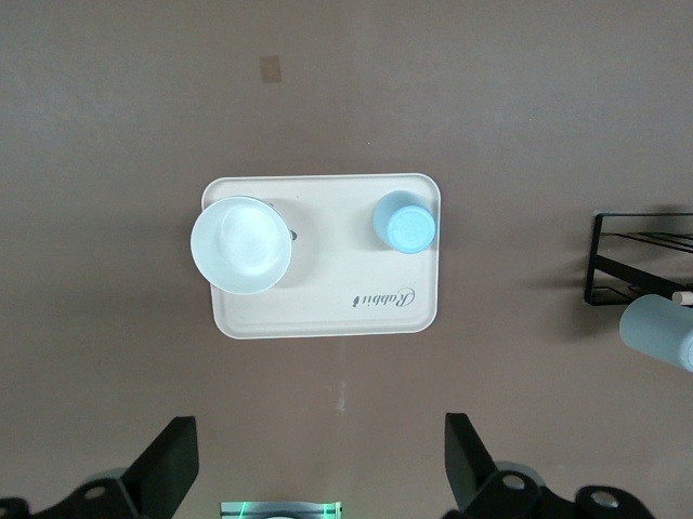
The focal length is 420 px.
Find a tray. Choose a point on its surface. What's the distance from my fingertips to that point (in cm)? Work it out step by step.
Where the fingertips would meet: pixel (323, 422), depth ≈ 16.4 cm
Tray: pixel (348, 285), depth ≈ 57.8 cm
Forward = object depth - fingertip depth = 57.8 - 16.4 = 41.4 cm
Right of the fingertips ≈ 0.8 cm
Down from the fingertips ≈ -3.2 cm
Distance = sqrt(forward^2 + right^2 + down^2) = sqrt(41.4^2 + 0.8^2 + (-3.2)^2) = 41.5 cm
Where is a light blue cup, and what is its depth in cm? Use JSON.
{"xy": [403, 221], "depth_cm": 46.1}
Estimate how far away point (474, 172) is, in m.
0.549
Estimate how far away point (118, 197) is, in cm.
53.5
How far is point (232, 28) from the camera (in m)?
0.493
